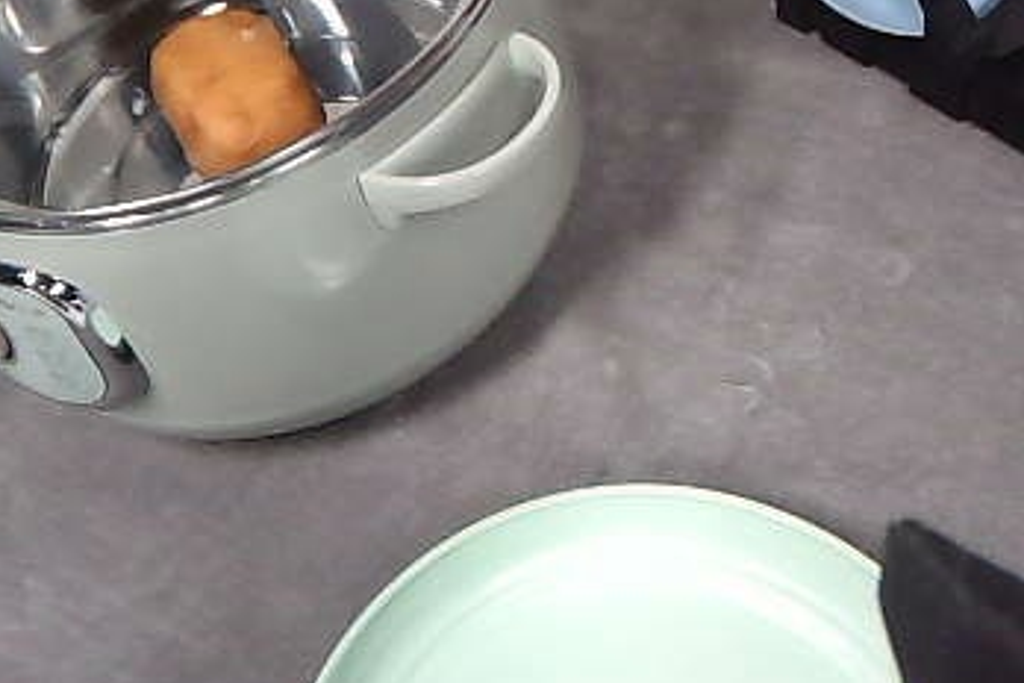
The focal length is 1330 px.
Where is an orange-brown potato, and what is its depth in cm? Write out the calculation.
Position in the image: (233, 92)
Edges: (168, 119), (290, 55)
Span in the image = √((290 − 168)² + (119 − 55)²) = 138 px
Actual span ≈ 5.1 cm
Depth = focal length × actual span ÷ span in the image = 1330 × 5.1 ÷ 138 = 49.2 cm
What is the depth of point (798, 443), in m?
0.435
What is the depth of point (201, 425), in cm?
45.6
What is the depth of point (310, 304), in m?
0.415
